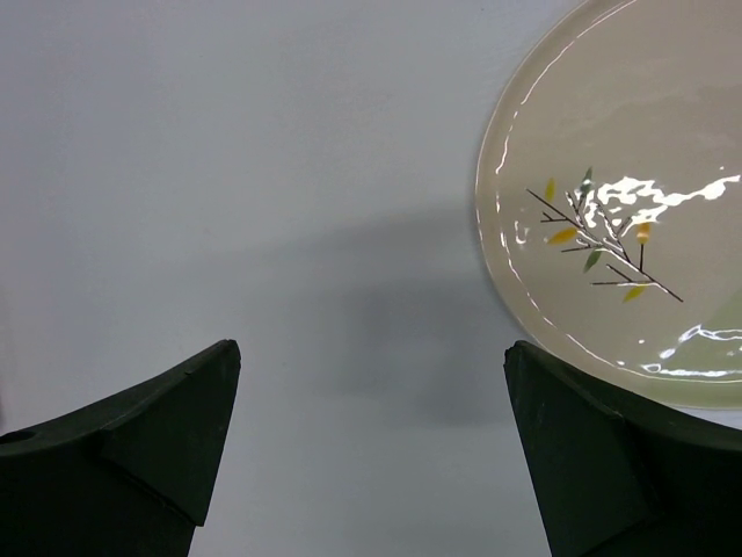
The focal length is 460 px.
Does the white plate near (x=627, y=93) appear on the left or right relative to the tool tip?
Right
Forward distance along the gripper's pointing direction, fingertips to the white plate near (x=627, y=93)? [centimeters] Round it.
Around 13 centimeters
